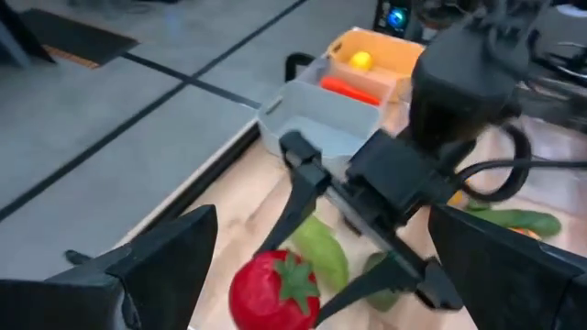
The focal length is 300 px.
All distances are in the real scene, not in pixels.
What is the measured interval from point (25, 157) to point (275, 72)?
1.641 meters

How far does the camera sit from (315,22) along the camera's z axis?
9.143 feet

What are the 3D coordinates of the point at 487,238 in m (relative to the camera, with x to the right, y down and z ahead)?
(0.051, 0.019, 0.078)

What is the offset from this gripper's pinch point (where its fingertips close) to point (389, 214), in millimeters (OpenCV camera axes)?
(59, 16, 110)

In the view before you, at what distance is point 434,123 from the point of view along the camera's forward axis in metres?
0.212

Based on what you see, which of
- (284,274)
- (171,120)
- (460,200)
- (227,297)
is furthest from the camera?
(171,120)

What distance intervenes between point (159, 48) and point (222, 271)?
2.608 meters

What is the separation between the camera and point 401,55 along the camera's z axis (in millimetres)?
712

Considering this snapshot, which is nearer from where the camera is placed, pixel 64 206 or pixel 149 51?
pixel 64 206

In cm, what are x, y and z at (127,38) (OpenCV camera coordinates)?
(-149.5, -115.6, 261.1)

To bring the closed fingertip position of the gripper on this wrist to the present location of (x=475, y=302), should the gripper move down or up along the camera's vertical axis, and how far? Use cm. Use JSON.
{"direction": "down", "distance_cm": 1.9}

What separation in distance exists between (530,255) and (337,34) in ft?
9.360

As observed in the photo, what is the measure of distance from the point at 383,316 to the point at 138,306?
385mm

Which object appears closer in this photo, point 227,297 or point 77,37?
point 227,297

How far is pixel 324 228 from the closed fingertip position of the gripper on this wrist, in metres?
0.322

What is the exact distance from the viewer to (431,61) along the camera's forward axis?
18.6 centimetres

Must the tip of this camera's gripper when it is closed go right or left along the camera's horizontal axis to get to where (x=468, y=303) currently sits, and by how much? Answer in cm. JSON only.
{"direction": "right", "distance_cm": 4.1}

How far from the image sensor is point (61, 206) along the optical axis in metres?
1.461

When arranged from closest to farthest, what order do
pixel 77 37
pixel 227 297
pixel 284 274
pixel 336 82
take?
pixel 284 274
pixel 227 297
pixel 336 82
pixel 77 37

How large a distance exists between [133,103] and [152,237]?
7.371ft

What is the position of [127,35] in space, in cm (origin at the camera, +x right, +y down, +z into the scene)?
(-151.8, -119.2, 263.6)

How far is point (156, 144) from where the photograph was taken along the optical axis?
174.0 centimetres

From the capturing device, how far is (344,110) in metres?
0.571

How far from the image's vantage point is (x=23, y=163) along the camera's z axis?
1.657m

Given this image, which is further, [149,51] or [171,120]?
[149,51]

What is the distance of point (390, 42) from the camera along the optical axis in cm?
70.8

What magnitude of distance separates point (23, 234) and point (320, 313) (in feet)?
5.707
